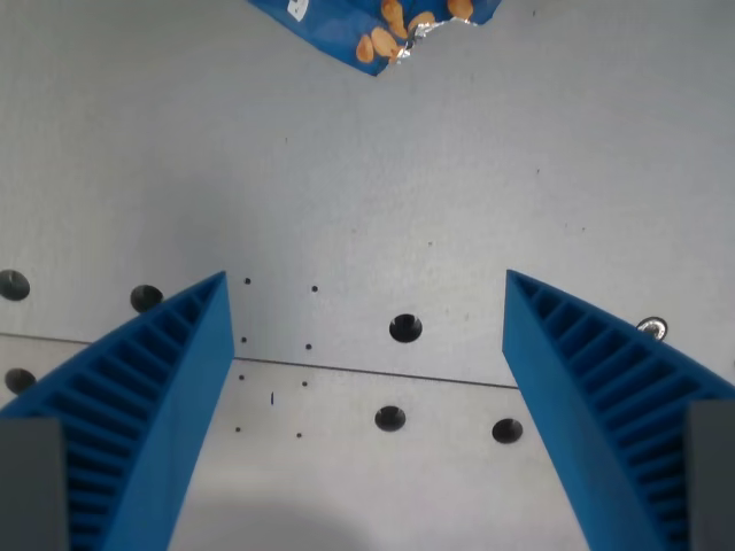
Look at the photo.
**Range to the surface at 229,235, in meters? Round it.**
0.36 m.

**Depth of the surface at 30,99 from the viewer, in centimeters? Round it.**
33 cm.

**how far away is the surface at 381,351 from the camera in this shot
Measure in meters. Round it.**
0.39 m.

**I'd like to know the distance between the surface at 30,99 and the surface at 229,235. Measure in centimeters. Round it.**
11 cm.

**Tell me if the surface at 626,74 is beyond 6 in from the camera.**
Yes.

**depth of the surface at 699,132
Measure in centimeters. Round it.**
34 cm.

